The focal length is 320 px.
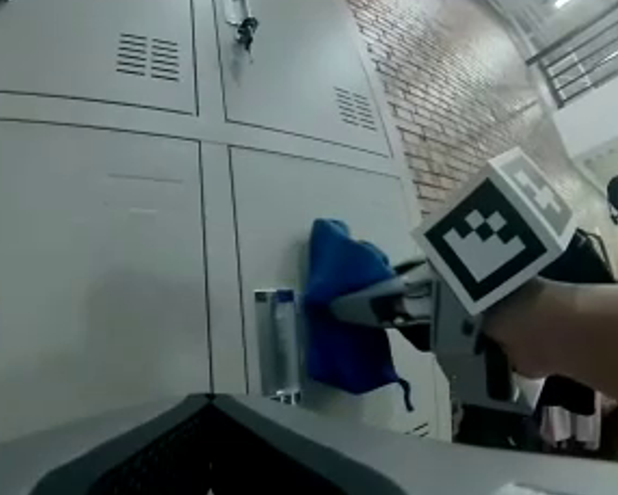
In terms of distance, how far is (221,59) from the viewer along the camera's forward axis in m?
0.346

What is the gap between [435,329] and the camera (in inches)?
8.53

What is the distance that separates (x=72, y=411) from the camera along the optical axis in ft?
0.586

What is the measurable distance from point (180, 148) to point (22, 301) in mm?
195

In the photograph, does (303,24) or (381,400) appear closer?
(381,400)

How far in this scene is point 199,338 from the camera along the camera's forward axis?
252 millimetres

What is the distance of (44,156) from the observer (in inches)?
8.04

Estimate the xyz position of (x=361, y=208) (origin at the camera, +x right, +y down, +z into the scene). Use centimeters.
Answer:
(6.5, -4.7, 40.8)

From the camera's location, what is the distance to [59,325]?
188mm

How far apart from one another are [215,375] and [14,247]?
0.630 ft

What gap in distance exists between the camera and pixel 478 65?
2819 millimetres

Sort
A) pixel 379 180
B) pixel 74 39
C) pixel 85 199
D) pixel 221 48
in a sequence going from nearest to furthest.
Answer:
pixel 85 199
pixel 74 39
pixel 221 48
pixel 379 180

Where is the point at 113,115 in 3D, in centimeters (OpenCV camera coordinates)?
(-17.4, -12.5, 25.0)

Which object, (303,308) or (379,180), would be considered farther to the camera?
(379,180)

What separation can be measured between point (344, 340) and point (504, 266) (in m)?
0.151

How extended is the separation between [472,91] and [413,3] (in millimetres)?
892

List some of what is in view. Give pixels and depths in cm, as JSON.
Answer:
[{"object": "cloth", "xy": [344, 357], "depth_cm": 28.7}]

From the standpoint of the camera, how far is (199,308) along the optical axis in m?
0.258
